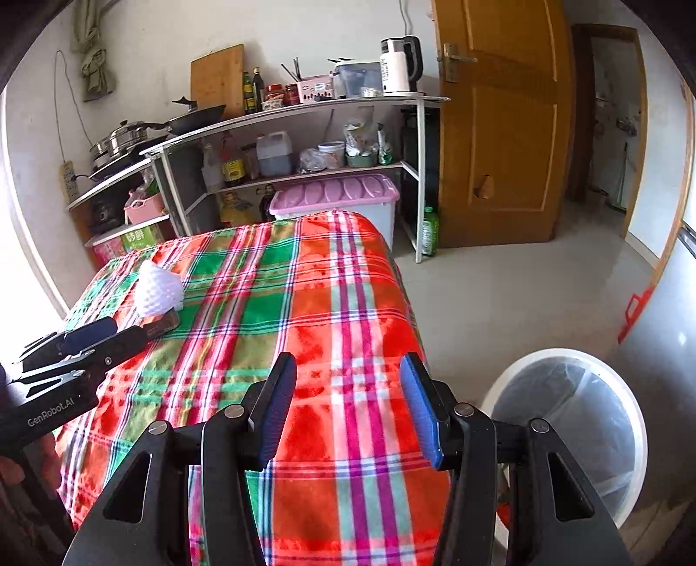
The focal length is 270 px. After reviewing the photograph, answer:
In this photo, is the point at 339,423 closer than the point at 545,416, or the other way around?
the point at 339,423

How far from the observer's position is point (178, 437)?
0.211 ft

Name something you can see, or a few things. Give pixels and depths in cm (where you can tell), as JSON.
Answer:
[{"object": "white bin", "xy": [640, 436]}, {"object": "pink-lidded box", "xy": [335, 194], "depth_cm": 105.7}, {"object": "wooden door", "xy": [500, 131], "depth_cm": 87.1}, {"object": "green bottle", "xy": [429, 231], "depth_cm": 111.8}, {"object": "metal shelf", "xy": [305, 107], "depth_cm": 75.8}, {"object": "net", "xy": [157, 288]}]

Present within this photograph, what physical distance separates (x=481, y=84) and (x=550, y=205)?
762 millimetres

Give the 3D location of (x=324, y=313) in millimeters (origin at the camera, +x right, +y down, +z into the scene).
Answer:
(-21, 20, 258)

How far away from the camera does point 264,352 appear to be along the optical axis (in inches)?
9.07

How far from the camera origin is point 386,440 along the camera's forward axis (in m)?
0.158

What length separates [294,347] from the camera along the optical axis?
228 millimetres

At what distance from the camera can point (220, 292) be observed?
0.305 m

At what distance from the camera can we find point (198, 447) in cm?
6.3

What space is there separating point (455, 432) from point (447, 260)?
1221 mm

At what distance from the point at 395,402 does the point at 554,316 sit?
107.0 cm

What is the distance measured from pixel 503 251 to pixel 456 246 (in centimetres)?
26.5

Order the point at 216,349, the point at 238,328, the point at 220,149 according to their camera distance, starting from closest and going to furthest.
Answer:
1. the point at 216,349
2. the point at 238,328
3. the point at 220,149

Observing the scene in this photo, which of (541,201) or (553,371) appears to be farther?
(541,201)

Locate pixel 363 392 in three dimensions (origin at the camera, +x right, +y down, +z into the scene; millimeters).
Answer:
(13, 73, 189)

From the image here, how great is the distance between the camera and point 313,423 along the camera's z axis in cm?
17.3

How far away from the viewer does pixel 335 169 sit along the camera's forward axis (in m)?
1.146
